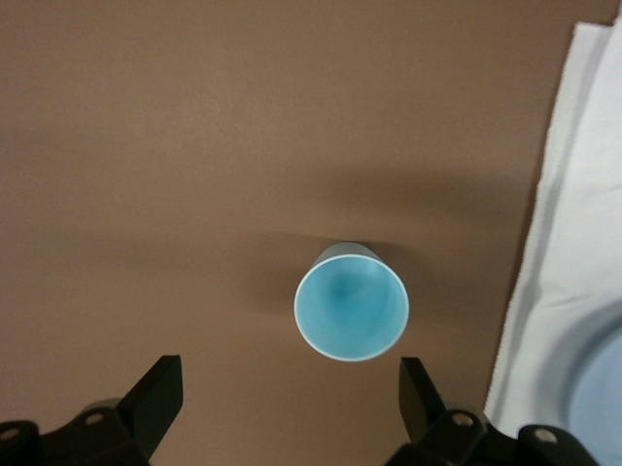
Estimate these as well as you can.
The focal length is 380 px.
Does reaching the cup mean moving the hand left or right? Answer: Right
